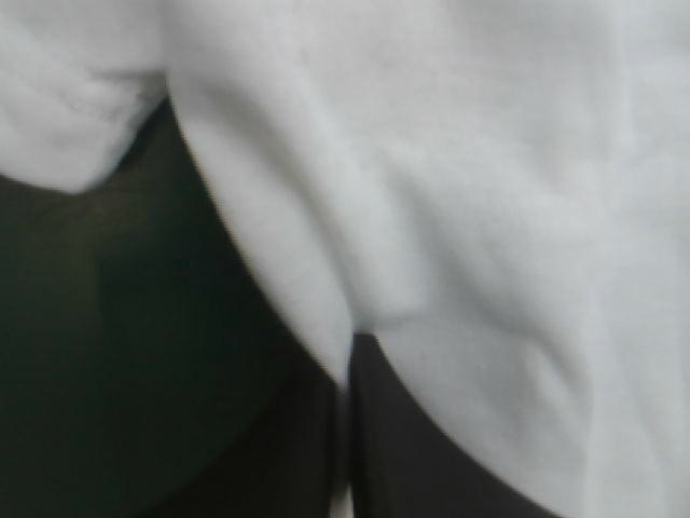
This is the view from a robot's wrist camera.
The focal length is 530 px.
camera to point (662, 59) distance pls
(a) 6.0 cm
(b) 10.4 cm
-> b
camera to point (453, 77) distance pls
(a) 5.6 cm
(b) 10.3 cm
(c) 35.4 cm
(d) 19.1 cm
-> b
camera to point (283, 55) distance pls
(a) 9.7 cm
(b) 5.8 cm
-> a
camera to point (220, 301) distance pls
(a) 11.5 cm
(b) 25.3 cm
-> a
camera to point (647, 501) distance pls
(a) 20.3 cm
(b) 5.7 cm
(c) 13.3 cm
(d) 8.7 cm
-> c
